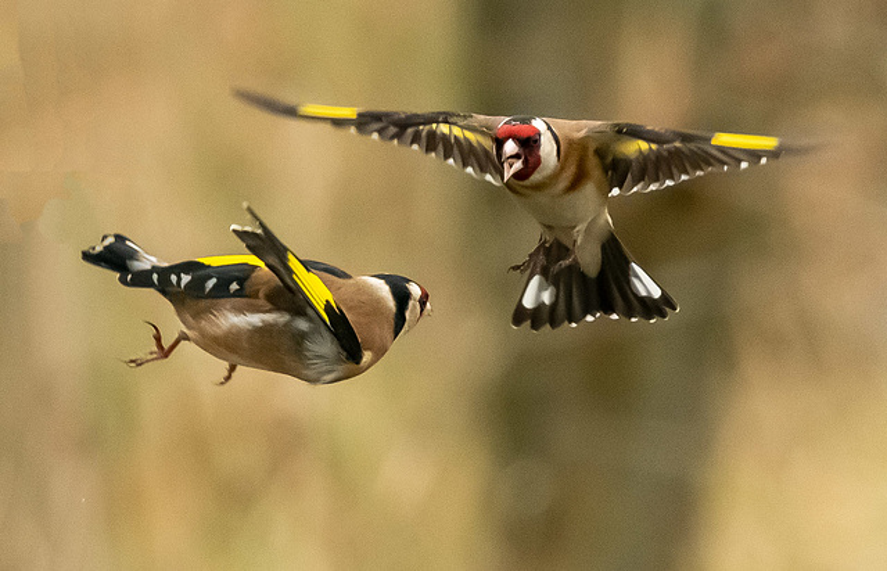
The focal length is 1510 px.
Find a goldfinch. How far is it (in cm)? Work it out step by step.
Location: (559, 190)
Endpoints: (239, 94), (775, 157)
Size in the image = √((775 − 239)² + (157 − 94)²) = 540 px
Actual size ≈ 21.5 cm
Distance from the camera = focal length × actual size ÷ size in the image = 1510 × 21.5 ÷ 540 = 60.1 cm
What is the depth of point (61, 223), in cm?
70.1
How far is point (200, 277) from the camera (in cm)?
53.8
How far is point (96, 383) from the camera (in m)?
0.834
